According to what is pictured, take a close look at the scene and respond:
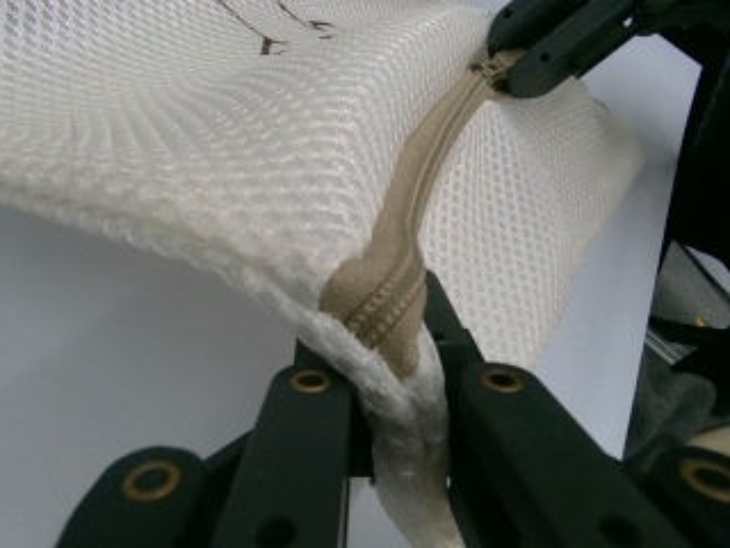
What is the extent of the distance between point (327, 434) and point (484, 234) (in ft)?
0.282

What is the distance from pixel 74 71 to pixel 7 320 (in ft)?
0.229

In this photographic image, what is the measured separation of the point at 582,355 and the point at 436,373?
0.139m

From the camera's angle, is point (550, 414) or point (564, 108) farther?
point (564, 108)

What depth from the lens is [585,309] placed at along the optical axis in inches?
8.13

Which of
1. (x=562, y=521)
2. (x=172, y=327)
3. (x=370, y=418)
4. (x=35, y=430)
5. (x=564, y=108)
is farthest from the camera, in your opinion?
(x=564, y=108)

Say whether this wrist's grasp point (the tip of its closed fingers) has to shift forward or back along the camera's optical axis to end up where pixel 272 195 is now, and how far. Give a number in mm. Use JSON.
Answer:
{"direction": "back", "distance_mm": 34}

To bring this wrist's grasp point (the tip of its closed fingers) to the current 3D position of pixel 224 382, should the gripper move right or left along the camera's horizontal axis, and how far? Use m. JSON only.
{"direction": "left", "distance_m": 0.037}

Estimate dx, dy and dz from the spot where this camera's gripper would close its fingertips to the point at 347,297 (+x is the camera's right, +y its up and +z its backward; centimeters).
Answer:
(-0.3, 0.4, 4.1)

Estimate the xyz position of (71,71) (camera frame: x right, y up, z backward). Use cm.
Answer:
(-8.0, 5.5, -12.9)

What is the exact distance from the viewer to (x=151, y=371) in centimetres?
11.7

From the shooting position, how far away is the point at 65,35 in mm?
132

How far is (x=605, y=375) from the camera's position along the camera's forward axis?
19.5 centimetres

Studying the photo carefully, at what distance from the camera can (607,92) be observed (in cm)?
33.9

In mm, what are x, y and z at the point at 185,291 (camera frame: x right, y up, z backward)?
(-49, -5, -133)

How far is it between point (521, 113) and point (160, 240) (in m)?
0.145

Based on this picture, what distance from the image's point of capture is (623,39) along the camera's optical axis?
16.9 cm

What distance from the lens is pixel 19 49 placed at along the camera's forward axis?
0.385ft

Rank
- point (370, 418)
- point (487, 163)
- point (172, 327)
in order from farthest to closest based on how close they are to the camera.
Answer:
point (487, 163)
point (172, 327)
point (370, 418)

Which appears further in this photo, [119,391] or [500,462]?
[119,391]

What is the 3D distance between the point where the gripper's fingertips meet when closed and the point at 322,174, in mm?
40

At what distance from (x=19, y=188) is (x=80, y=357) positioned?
0.048 meters

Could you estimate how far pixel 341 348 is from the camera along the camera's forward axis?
72 millimetres

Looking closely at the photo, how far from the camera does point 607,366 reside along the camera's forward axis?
7.81 inches

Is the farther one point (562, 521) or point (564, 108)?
point (564, 108)

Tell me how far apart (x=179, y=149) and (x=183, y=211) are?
0.018 meters

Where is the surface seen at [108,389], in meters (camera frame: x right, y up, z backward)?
(-0.060, -0.027, -0.110)
